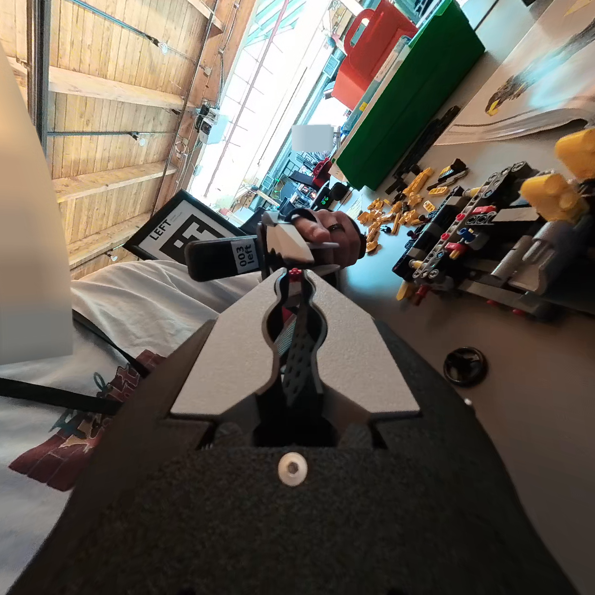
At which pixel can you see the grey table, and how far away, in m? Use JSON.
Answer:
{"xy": [402, 322], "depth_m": 0.211}

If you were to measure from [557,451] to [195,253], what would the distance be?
0.289 metres

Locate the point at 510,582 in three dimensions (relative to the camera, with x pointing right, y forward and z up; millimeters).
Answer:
(32, 37, -42)

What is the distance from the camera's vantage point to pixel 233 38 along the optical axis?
158.87 inches

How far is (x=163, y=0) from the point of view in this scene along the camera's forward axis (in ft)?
10.039

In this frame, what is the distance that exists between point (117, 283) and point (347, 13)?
670.3 cm

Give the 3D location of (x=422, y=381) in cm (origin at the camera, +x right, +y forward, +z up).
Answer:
(3.6, 7.2, -2.4)

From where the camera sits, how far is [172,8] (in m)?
3.236

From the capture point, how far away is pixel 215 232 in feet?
2.493

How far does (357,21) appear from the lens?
107.2cm

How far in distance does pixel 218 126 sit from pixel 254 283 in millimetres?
5024

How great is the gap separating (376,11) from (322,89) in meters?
4.946

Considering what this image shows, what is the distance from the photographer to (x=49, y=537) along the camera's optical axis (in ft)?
0.147

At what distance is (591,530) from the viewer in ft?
0.255

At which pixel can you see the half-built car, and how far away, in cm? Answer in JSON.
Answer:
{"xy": [489, 238], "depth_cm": 15.4}

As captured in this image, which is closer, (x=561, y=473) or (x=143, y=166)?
(x=561, y=473)

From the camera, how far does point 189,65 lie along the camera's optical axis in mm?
4073

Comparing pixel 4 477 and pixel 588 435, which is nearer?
pixel 588 435

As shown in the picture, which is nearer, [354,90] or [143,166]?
[354,90]
